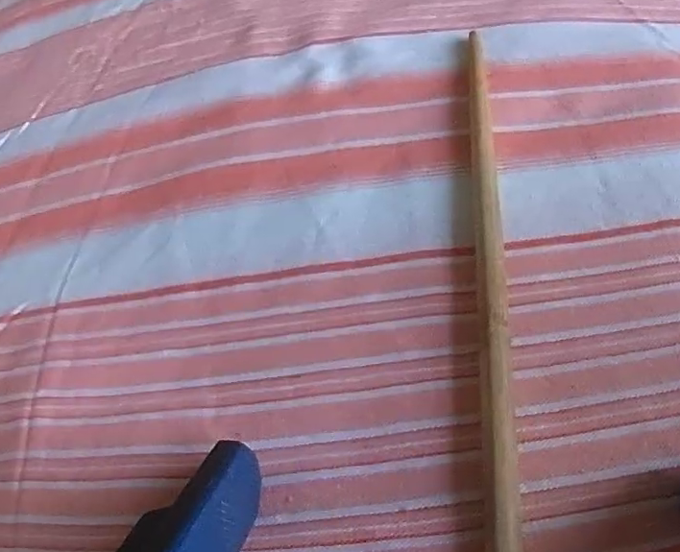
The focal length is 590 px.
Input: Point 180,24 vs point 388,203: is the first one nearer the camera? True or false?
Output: false
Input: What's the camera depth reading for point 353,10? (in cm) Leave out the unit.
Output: 22.9
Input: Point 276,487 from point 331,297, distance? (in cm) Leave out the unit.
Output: 4.8
